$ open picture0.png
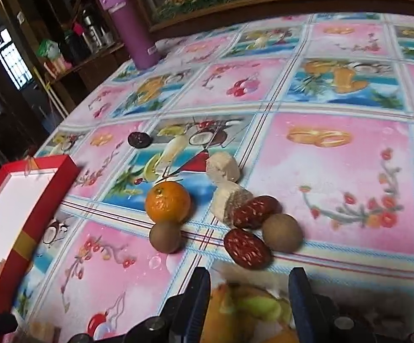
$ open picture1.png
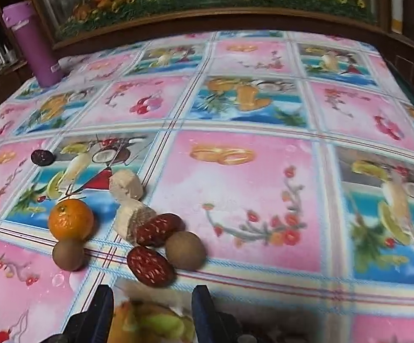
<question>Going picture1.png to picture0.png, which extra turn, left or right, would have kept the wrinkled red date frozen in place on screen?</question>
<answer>Right</answer>
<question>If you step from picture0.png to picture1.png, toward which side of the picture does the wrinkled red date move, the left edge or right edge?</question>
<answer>Left edge</answer>
